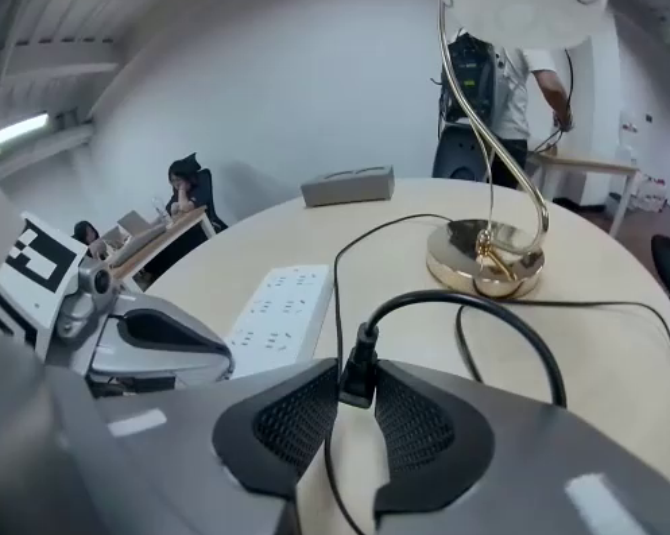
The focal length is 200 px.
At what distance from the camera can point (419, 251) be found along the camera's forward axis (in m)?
0.272

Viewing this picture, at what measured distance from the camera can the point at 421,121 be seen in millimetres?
1155

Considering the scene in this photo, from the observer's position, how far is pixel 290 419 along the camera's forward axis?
2.79 inches

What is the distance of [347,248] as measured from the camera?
323 mm

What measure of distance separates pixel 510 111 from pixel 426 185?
652 mm

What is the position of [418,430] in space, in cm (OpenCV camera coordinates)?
(3.2, 6.7, 6.5)

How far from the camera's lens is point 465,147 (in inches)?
28.71

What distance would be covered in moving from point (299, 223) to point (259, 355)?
34.8 cm

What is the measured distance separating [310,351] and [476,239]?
232 millimetres

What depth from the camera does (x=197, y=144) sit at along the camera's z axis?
4.771ft

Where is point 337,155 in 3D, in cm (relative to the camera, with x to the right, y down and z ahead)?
(0.4, -83.3, 140.5)

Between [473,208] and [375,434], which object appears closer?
[375,434]

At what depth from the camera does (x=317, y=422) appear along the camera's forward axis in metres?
0.088

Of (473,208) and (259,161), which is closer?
(473,208)

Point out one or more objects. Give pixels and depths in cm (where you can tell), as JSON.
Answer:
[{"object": "lamp", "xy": [485, 256], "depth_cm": 19.3}, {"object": "cord", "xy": [529, 330]}, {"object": "power strip", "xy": [278, 302], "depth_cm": 21.6}]

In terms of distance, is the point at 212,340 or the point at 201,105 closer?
the point at 212,340

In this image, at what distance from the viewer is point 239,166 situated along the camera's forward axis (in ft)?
5.071

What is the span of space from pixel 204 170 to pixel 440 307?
5.867 ft
